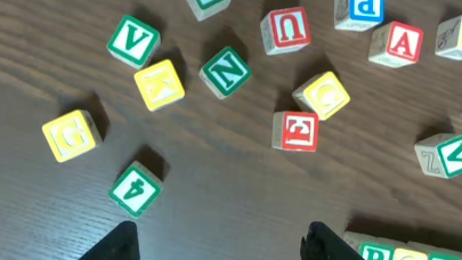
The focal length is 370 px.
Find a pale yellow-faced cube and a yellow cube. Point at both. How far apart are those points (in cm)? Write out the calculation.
Pale yellow-faced cube: pixel (321, 95), depth: about 29.5 cm
Yellow cube: pixel (159, 81), depth: about 27.9 cm
Offset in the image plane: about 12.6 cm
Depth offset = 29.5 - 27.9 = 1.6 cm
Straight-line distance = sqrt(offset in the image plane^2 + depth offset^2) = sqrt(12.6^2 + 1.6^2) = 12.7 cm
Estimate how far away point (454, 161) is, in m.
0.308
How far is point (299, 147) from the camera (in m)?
0.292
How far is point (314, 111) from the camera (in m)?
0.298
